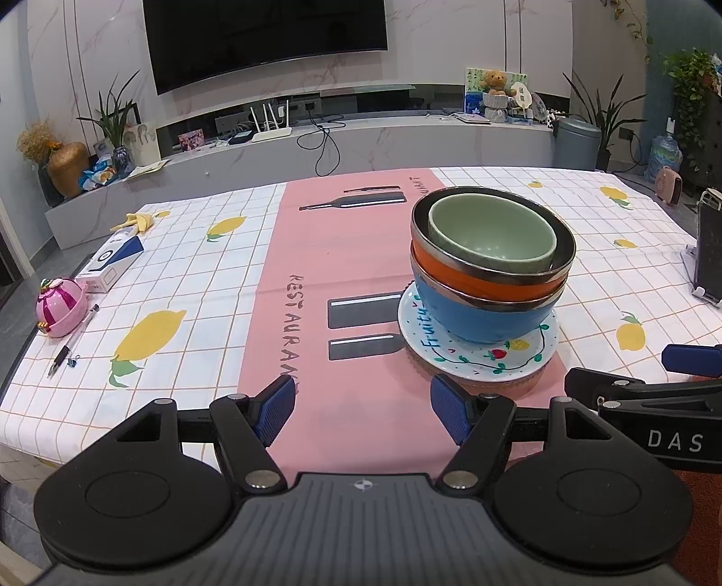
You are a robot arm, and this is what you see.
[request] Which sits further from the lens, the orange bowl near (x=474, y=276) or the blue-white box near (x=111, y=263)?
[reply] blue-white box
[request] Depth to the white plate near (x=479, y=361), please. (Unit: cm) Leave out the unit.
[reply] 25
[request] Between pixel (x=207, y=231) and pixel (x=84, y=382), what's the distance in cm? Leave out the unit.
[reply] 31
[request] Find out if the green bowl near (x=492, y=236) is farther than 40cm from the camera
[reply] nope
[request] Depth to the blue bowl near (x=483, y=317), please. (Unit: cm) Leave out the unit.
[reply] 21
[request] Tell me which of pixel (x=84, y=382) and pixel (x=507, y=331) sits nearer to the lens.
[reply] pixel (x=507, y=331)
[request] How far from the blue bowl near (x=483, y=317) is the green bowl near (x=492, y=236) in cm? Leave out the unit.
[reply] 8
[request] How far from the camera would you say pixel (x=383, y=108) is in cm? Leave out the unit.
[reply] 159
